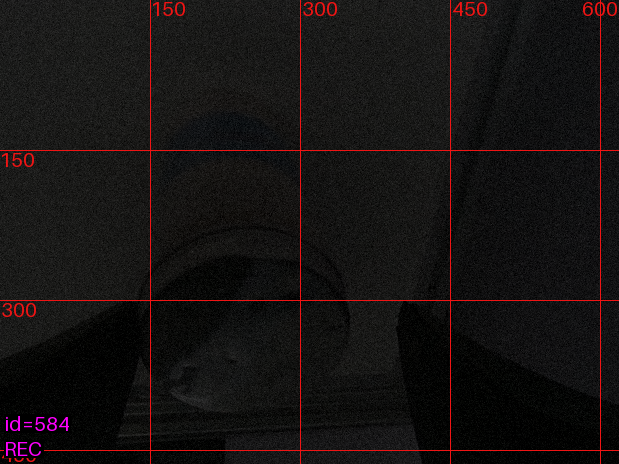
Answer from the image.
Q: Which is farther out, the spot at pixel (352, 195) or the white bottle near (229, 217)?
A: The spot at pixel (352, 195)
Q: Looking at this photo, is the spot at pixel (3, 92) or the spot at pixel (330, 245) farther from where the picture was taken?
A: The spot at pixel (330, 245)
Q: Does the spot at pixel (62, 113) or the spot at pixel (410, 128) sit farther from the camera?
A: The spot at pixel (410, 128)
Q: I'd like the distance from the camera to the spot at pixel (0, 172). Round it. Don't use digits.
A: Twenty-four centimetres
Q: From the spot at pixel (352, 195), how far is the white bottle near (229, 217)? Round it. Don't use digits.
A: Sixteen centimetres
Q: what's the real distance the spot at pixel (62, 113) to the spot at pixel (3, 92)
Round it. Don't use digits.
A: Three centimetres
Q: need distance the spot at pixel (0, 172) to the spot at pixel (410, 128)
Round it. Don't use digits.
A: Twenty-one centimetres
